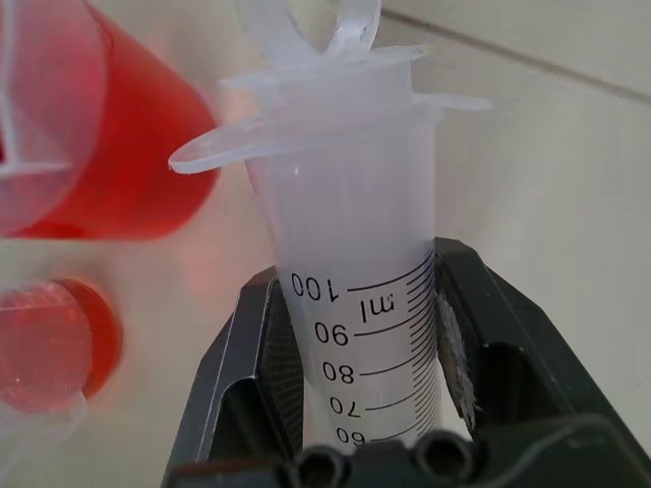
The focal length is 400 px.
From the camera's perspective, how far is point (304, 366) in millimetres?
85

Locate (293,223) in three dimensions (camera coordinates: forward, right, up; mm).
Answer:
(70, -5, 4)

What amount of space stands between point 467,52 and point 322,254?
12.8 centimetres

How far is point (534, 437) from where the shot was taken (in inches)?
2.27

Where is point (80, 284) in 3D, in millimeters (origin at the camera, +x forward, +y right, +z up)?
(180, -108, -18)

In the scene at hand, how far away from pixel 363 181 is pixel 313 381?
0.148ft

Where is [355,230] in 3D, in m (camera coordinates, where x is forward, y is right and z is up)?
(0.068, 0.006, 0.002)

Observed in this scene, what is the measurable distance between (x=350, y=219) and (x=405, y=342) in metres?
0.028

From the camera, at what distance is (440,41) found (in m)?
0.157

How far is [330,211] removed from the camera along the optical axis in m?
0.067

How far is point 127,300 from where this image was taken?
174 mm

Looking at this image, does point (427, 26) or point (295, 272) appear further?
point (427, 26)

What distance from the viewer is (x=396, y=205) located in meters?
0.068

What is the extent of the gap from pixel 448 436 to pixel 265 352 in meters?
0.030

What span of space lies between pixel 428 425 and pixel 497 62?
0.135 m

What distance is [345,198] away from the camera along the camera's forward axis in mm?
66

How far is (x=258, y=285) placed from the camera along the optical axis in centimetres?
7.9

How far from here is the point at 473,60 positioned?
155 millimetres

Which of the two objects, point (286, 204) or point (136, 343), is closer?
point (286, 204)

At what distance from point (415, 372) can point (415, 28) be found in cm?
13.7
